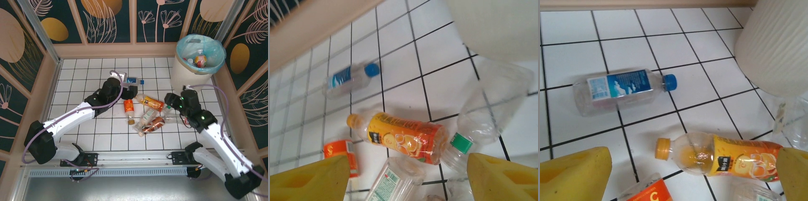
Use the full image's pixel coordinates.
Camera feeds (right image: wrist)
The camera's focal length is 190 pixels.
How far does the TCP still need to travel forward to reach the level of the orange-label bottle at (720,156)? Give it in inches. About 5.0 inches
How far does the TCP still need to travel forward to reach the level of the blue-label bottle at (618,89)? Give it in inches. About 7.3 inches
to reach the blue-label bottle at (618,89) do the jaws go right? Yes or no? No
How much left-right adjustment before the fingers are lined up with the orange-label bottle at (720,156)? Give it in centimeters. 4.0 centimeters right
